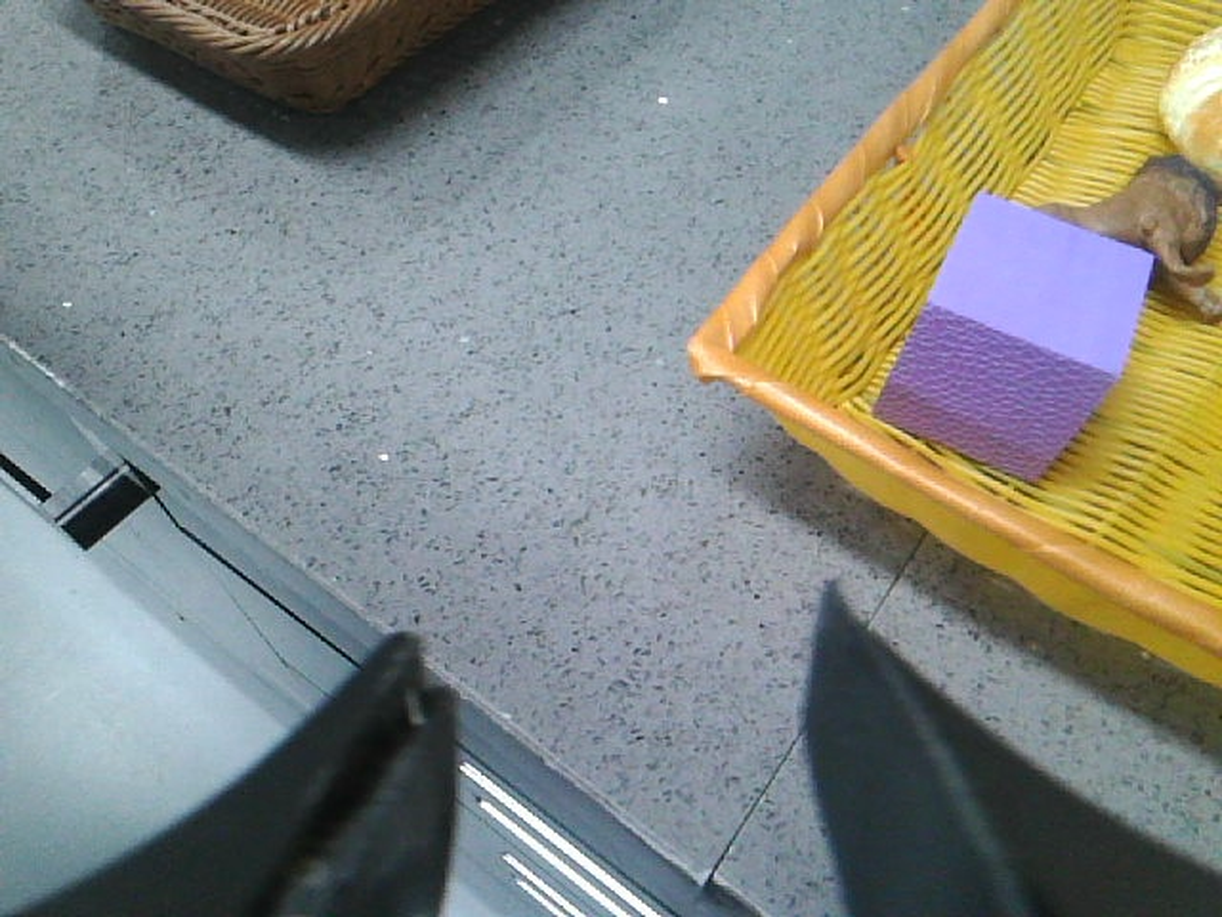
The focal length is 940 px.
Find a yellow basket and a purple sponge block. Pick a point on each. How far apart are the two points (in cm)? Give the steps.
Yellow basket: at (1033, 109), depth ≈ 42.4 cm
Purple sponge block: at (1020, 342), depth ≈ 28.5 cm
Difference in the image plane ≈ 13.5 cm
Depth difference = 42.4 − 28.5 = 13.9 cm
Total distance = √(difference in the image plane² + depth difference²) = √(13.5² + 13.9²) = 19.4 cm
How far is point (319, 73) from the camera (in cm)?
42.8
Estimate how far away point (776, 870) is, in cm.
26.9
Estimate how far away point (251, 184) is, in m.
0.441
